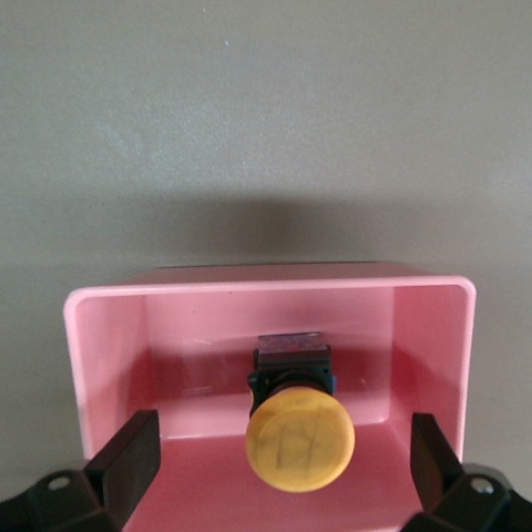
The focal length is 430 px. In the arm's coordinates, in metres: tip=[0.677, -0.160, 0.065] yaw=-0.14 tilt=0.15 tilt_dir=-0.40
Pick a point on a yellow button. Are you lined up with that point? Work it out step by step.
Yellow button: at (300, 431)
Spot straight below the gripper: (289, 423)
Error right in the image ≈ 0.002 m
Error up in the image ≈ 0.007 m
Image right, in the arm's axes = (cos(yaw), sin(yaw)) = (cos(-0.14), sin(-0.14)) = (0.990, -0.140)
Image up, in the arm's axes = (-sin(yaw), cos(yaw)) = (0.140, 0.990)
Move = error right × image right + error up × image up = 0.002 × (0.990, -0.140) + 0.007 × (0.140, 0.990) = (0.003, 0.007) m
Target = tip + move = (0.677, -0.160) + (0.003, 0.007) = (0.680, -0.153) m
Distance to move = √(0.003² + 0.007²) = 0.008 m
Lined up (within 0.02 m)? 0.008 < 0.02, so yes
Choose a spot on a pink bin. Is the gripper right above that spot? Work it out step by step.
Pink bin: at (163, 340)
Spot straight below the gripper: (289, 423)
Error right in the image ≈ -0.057 m
Error up in the image ≈ 0.016 m
Image right, in the arm's axes = (cos(yaw), sin(yaw)) = (cos(-0.14), sin(-0.14)) = (0.990, -0.140)
Image up, in the arm's axes = (-sin(yaw), cos(yaw)) = (0.140, 0.990)
Move = error right × image right + error up × image up = -0.057 × (0.990, -0.140) + 0.016 × (0.140, 0.990) = (-0.054, 0.024) m
Target = tip + move = (0.677, -0.160) + (-0.054, 0.024) = (0.623, -0.136) m
Distance to move = √((-0.054)² + 0.024²) = 0.059 m
Lined up (within 0.02 m)? 0.059 ≥ 0.02, so no
